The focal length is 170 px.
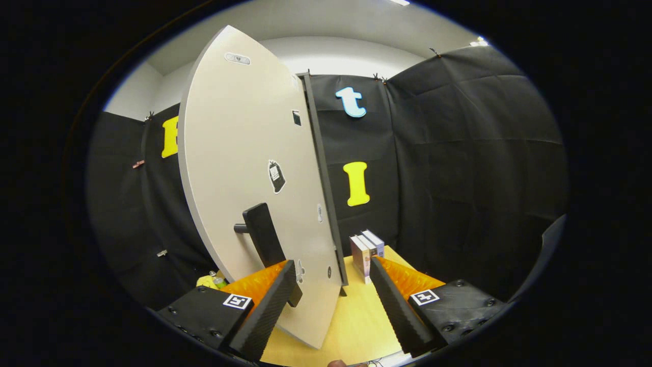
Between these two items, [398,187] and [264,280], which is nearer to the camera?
[264,280]

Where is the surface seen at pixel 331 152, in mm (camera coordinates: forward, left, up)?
(1035, -3, 277)

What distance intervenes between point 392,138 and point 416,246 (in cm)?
95.8

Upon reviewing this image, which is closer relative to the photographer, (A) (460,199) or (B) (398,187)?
(A) (460,199)

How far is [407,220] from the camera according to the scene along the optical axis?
115.7 centimetres

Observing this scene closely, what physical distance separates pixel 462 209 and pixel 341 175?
0.780 m

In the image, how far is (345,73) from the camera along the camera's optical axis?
40.55 inches

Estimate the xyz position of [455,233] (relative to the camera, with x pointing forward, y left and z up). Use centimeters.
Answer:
(73.6, -71.6, -28.4)

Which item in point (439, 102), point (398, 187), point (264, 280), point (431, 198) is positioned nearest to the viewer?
point (264, 280)

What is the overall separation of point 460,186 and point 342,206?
2.467 feet

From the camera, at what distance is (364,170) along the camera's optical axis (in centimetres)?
111.9

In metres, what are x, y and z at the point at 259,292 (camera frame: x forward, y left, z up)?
(0.086, 0.049, -0.080)

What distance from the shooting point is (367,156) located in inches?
43.74

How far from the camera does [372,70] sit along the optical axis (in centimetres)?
108.2

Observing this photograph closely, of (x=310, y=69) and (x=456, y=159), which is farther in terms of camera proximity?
(x=310, y=69)

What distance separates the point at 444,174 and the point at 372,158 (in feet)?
1.680

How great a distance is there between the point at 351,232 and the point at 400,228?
1.351 feet

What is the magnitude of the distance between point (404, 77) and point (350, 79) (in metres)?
0.423

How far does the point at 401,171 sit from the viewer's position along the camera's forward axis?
1156 mm

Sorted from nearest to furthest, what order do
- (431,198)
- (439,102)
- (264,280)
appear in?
(264,280) → (439,102) → (431,198)

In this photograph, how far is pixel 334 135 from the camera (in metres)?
1.026

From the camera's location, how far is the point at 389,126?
1140mm

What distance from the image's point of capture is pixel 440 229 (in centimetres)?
85.7
